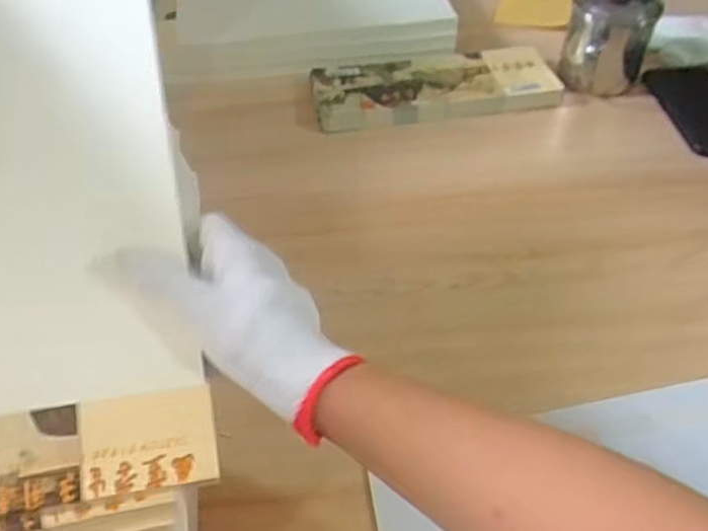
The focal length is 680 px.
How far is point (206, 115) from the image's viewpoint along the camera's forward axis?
0.736m

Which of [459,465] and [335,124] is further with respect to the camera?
[335,124]

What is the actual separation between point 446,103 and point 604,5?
0.193m

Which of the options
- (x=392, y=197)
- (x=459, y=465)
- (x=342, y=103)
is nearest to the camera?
(x=459, y=465)

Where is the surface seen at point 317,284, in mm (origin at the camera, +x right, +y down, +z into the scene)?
(-33, 17, 605)

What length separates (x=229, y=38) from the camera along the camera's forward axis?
77.0 centimetres

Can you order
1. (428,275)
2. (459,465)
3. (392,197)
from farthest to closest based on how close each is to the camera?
(392,197), (428,275), (459,465)

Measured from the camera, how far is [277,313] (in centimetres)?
34.4

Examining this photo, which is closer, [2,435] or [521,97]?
[2,435]

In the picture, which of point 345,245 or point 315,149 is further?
point 315,149

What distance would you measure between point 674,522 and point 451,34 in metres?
0.659

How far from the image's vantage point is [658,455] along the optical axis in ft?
1.651

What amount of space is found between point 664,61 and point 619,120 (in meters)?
0.092

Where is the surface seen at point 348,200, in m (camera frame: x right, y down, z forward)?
(-0.005, -0.064, 0.667)

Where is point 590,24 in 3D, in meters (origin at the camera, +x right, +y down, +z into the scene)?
(0.252, -0.258, 0.749)

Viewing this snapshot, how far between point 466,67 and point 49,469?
2.095ft

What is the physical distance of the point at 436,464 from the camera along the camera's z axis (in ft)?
1.009

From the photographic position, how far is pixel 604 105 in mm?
783

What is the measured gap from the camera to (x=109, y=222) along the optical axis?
391mm

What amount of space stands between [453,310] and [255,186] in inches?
9.62

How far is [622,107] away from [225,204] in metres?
0.456

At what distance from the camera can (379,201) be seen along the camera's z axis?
2.179 feet

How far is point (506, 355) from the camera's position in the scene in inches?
21.27
